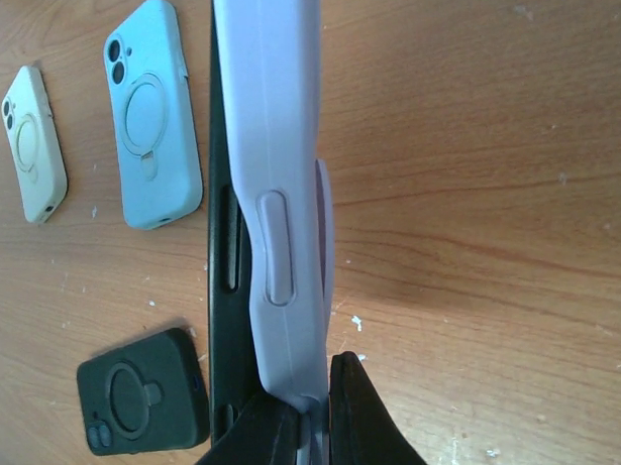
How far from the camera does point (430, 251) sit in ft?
0.554

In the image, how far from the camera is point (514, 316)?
150mm

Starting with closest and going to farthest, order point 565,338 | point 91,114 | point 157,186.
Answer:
point 565,338
point 157,186
point 91,114

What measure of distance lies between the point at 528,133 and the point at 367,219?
74 millimetres

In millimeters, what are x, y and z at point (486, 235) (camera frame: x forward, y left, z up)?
(156, -70, -1)

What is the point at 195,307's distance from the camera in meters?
0.258

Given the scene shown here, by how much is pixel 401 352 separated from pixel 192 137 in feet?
0.594

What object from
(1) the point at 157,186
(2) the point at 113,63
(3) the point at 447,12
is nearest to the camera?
(3) the point at 447,12

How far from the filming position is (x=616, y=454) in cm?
13.2

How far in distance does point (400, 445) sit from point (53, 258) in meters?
0.418

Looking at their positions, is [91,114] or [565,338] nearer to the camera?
[565,338]

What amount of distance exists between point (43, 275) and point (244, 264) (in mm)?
418

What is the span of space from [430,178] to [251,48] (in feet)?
0.436

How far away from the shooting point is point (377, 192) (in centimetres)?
18.3

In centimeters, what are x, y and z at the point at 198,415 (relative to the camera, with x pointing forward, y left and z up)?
(24.5, 7.0, -11.4)

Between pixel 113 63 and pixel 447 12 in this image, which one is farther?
pixel 113 63

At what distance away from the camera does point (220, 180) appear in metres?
0.065

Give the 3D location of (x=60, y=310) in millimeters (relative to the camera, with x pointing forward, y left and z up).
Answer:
(373, 239, -74)

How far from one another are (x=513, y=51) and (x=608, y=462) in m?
0.151

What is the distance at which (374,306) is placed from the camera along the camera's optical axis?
184 mm

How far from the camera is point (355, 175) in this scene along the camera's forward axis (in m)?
0.190

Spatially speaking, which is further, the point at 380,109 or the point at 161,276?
the point at 161,276

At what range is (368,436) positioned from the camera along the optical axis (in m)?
0.061
